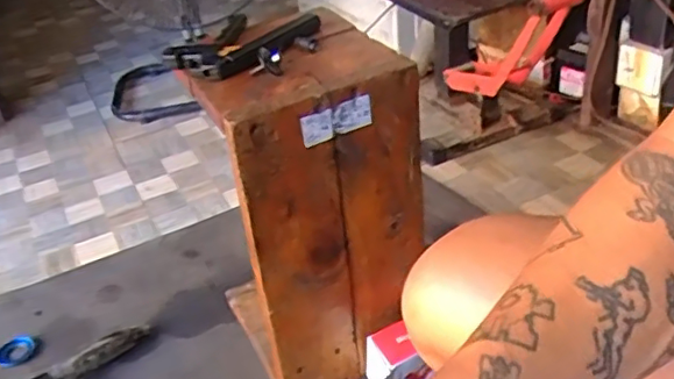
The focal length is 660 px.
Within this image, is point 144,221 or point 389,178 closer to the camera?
point 389,178

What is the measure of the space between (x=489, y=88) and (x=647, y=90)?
0.949 ft

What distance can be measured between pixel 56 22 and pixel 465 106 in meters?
1.439

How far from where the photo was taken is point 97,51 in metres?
1.883

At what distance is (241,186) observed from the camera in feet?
1.946

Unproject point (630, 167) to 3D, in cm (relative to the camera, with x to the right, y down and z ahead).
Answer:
(15.6, -1.1, 35.3)

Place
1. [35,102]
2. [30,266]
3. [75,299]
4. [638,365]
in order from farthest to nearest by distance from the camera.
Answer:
[35,102], [30,266], [75,299], [638,365]

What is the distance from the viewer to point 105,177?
4.247 ft

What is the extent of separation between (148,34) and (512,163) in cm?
119.1

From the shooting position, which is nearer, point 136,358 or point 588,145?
point 136,358

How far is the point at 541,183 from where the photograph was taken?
116.0 cm

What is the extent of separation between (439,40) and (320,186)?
2.820 feet

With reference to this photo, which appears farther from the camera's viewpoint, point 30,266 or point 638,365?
point 30,266

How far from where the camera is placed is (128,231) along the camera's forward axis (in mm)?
1139

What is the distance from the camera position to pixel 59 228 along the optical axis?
3.840ft

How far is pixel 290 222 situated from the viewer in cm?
64.4

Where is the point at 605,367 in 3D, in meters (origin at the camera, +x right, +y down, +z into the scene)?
(0.122, 0.081, 0.302)

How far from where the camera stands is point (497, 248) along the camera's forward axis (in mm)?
453

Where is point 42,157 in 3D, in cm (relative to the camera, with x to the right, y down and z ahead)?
(-63.3, -6.9, 139.4)

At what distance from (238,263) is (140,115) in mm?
617

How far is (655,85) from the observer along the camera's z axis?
1198mm

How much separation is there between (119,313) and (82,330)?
0.184 feet

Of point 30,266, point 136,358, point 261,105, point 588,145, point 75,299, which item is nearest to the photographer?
point 261,105
